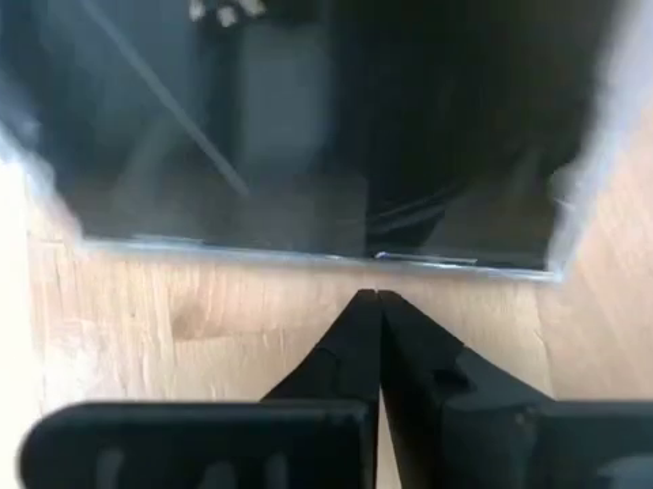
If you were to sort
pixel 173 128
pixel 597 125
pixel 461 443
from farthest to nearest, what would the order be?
pixel 173 128 → pixel 597 125 → pixel 461 443

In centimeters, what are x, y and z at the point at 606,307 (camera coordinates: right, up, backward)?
(6.3, -1.4, -9.7)

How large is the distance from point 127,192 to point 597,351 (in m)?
0.127

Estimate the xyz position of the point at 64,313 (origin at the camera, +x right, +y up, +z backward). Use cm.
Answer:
(-7.7, -2.0, -13.0)

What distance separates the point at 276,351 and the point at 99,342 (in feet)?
0.175

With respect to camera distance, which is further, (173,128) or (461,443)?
(173,128)

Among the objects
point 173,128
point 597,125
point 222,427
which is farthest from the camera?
point 173,128

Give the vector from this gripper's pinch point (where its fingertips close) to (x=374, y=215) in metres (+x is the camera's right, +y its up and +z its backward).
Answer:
(0.000, 0.025, -0.001)

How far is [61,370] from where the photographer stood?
12.8 cm

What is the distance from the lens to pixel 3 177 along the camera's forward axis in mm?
136

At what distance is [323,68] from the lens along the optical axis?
113 millimetres

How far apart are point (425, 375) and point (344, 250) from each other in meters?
0.050

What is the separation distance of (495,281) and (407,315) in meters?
0.028

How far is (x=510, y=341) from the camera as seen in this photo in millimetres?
100

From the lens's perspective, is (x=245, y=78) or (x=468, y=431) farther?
(x=245, y=78)

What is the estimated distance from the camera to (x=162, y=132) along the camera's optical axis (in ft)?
0.403

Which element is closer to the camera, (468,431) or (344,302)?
(468,431)

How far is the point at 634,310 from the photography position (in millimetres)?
96

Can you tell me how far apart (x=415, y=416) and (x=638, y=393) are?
5.9cm

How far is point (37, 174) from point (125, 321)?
0.177 ft

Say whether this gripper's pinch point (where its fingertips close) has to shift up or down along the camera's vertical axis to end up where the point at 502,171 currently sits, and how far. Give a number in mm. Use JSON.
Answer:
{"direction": "up", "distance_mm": 35}

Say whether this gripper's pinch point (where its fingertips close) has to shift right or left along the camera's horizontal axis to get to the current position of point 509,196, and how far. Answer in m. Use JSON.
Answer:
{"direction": "right", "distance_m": 0.031}

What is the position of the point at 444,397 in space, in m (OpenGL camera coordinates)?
(0.016, -0.021, -0.060)

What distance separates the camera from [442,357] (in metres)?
0.070

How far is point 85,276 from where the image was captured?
12.9cm

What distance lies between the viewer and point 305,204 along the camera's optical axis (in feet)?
0.376

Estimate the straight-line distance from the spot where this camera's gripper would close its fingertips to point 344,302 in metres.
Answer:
0.009
